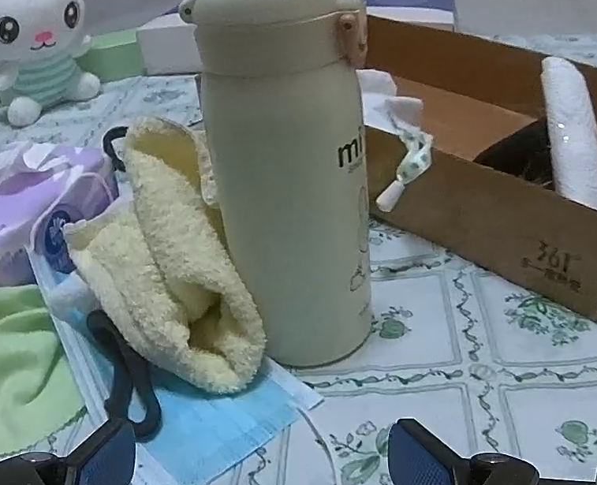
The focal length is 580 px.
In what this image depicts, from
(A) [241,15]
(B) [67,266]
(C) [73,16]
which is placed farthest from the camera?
(C) [73,16]

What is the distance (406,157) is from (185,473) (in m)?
0.191

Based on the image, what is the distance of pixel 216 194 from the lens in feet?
0.896

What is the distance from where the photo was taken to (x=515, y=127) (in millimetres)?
469

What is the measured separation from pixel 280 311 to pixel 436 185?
0.122 meters

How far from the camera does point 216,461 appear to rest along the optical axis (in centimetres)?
23.5

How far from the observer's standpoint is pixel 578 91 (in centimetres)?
32.4

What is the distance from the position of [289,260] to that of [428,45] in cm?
35.7

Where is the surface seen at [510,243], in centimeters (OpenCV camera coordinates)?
(11.5, -0.1, 30.7)

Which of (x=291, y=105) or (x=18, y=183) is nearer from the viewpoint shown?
(x=291, y=105)

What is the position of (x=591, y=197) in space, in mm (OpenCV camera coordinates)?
(164, -27, 302)

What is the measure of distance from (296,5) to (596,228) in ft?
0.580

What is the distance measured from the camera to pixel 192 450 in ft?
0.789

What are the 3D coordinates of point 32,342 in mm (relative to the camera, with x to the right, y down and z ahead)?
(-137, 50, 279)

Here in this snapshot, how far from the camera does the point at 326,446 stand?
0.781 ft

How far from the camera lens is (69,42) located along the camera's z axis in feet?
1.885

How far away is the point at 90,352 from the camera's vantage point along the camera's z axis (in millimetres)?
270

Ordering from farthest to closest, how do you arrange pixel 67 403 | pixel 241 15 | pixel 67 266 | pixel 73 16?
pixel 73 16 → pixel 67 266 → pixel 67 403 → pixel 241 15

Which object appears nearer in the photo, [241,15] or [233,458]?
[241,15]

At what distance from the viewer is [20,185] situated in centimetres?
32.0

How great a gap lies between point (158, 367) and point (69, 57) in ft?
1.505

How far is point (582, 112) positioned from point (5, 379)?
13.99 inches

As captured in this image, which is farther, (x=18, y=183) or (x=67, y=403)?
(x=18, y=183)
